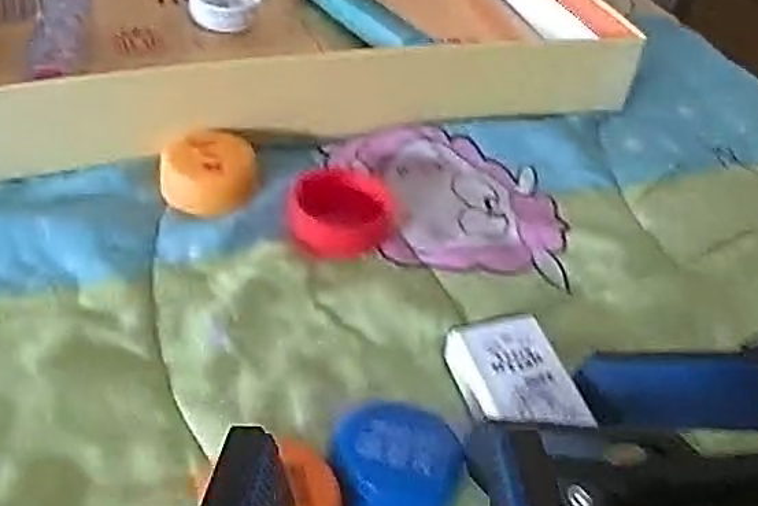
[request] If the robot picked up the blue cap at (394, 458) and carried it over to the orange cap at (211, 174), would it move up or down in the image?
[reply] up
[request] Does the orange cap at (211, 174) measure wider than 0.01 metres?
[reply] Yes.
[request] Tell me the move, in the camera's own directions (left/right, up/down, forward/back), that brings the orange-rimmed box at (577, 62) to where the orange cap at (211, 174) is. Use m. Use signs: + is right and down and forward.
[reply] (-0.122, 0.047, -0.064)
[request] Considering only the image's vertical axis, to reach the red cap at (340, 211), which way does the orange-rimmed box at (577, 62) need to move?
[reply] down
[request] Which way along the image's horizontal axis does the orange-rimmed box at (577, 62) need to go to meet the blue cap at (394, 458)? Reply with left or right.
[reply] left
